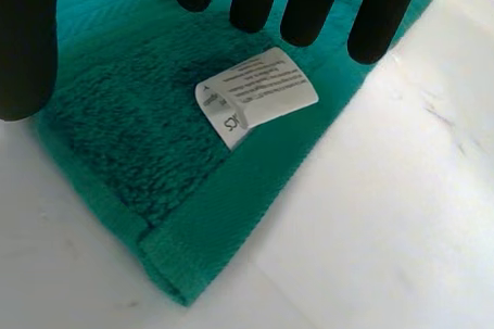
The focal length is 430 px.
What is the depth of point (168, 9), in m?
0.172
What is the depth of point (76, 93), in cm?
12.6
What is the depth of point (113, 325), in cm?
9.4
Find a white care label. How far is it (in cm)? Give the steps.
Position in the image: (256, 93)
Endpoints: (238, 64), (269, 121)
Apparent size = sqrt((269 - 238)**2 + (121 - 64)**2) = 65 px
Actual size ~ 2.5 cm
Depth = focal length * actual size / apparent size = 430 * 2.5 / 65 = 16.5 cm
